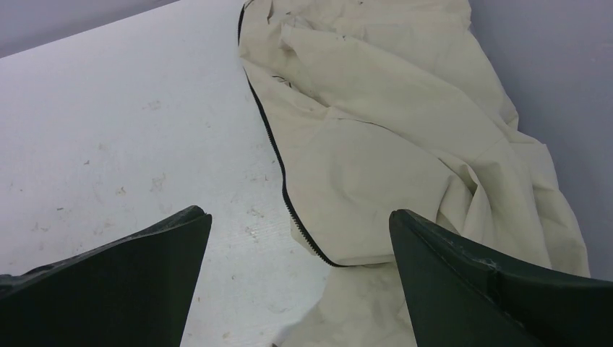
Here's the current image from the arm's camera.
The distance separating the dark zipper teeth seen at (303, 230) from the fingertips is 22.0 centimetres.
